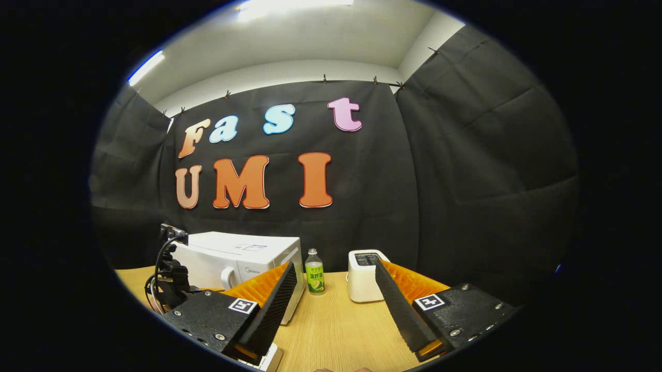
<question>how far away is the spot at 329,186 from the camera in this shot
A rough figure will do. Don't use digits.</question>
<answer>eighty-four centimetres</answer>
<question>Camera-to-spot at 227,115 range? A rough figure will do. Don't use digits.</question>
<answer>eighty-seven centimetres</answer>
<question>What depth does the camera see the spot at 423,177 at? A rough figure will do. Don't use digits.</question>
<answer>eighty-four centimetres</answer>
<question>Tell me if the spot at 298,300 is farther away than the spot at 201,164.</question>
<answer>nope</answer>
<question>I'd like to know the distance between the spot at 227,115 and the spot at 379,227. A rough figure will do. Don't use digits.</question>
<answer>one hundred twenty-seven centimetres</answer>
